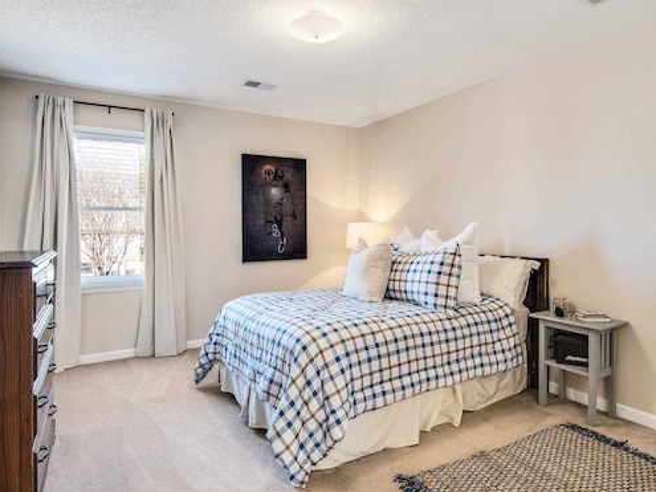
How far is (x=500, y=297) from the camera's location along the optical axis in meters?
3.20

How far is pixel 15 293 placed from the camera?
1.71 meters

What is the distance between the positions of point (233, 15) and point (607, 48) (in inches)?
93.6

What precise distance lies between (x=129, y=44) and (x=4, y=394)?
2.41 meters

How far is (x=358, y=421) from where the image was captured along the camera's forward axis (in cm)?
237

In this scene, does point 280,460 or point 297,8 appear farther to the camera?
point 297,8

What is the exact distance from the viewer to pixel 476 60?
3314 mm

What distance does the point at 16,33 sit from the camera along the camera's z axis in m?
3.06

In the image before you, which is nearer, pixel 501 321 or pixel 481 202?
pixel 501 321

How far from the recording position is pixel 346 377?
7.60 feet

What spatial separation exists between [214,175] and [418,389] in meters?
3.16

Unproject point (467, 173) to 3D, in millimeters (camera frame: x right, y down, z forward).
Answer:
(1242, -649, 3976)

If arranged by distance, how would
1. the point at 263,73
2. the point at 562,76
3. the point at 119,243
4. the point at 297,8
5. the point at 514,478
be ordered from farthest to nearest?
1. the point at 119,243
2. the point at 263,73
3. the point at 562,76
4. the point at 297,8
5. the point at 514,478

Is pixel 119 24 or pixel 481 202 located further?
pixel 481 202

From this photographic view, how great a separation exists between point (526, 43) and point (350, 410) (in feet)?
8.56

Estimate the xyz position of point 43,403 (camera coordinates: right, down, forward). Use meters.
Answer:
(-1.25, 0.70, 2.11)

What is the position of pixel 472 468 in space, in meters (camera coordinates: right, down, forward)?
(0.72, 1.10, 2.23)

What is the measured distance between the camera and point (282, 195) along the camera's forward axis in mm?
5098

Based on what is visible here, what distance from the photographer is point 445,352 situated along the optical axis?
2696mm

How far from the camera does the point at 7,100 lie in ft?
12.9

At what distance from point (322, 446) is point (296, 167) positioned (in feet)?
11.5

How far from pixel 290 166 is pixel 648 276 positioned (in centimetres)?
358

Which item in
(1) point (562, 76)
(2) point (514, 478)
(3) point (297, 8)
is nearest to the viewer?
(2) point (514, 478)
